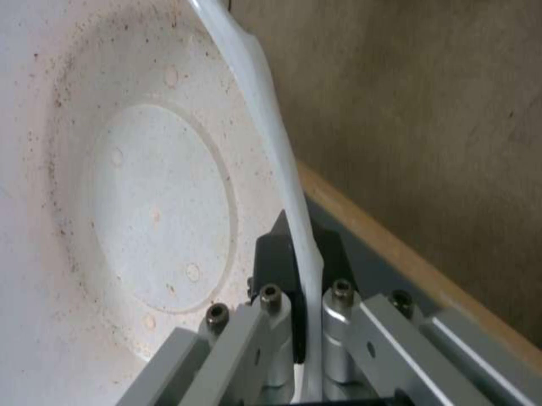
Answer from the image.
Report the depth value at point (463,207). Its depth is about 0.836 metres.
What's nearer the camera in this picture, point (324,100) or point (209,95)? Should be point (209,95).
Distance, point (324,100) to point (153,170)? I get 0.925 metres.
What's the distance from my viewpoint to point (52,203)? Close to 0.190 metres.
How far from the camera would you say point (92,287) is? 0.206 metres or so.
